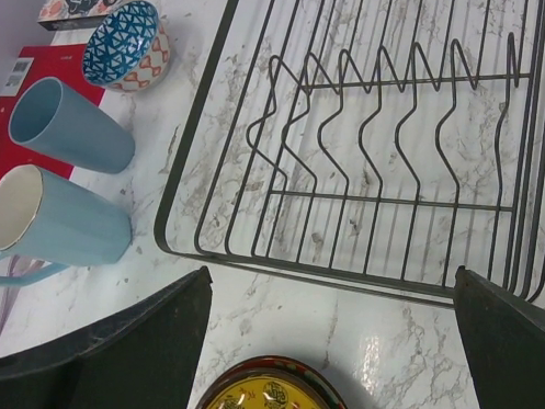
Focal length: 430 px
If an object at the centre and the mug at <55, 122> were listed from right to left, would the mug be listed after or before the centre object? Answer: After.
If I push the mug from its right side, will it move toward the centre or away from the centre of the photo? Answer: Away from the centre.
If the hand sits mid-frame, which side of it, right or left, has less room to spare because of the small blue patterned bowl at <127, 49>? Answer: Left.
